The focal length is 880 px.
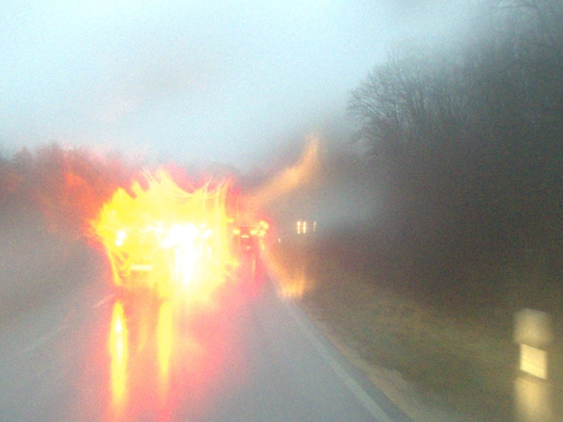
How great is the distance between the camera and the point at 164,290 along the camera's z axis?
20.8 m

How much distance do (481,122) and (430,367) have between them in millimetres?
13663

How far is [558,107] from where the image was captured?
22.3 metres

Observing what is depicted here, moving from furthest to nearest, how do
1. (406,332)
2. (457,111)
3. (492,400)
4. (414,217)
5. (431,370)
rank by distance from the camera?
(414,217) > (457,111) > (406,332) > (431,370) > (492,400)

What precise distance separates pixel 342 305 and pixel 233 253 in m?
39.6

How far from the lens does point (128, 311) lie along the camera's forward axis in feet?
67.8

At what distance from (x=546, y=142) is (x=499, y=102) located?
167 cm

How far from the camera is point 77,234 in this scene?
185 ft

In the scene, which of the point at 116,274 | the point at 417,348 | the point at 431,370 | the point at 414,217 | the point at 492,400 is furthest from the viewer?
the point at 414,217

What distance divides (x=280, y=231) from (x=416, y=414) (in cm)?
4806

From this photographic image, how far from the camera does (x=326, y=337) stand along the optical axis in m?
13.4

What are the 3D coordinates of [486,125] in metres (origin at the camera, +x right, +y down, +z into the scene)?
(5.18, -2.06, 22.86)

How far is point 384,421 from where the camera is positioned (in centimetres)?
737

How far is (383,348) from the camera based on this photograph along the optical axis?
11969 mm

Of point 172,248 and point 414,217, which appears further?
point 414,217

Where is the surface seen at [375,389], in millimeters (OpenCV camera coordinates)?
(901, 1644, 8585)

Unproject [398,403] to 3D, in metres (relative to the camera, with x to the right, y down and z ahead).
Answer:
(1.09, 1.72, 8.34)

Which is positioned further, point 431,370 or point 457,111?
point 457,111

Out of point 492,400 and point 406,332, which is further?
point 406,332

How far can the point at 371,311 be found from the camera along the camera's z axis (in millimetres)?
16634

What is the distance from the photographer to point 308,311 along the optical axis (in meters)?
17.2

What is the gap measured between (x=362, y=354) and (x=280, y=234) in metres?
44.7

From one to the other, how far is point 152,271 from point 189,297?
1.07 meters
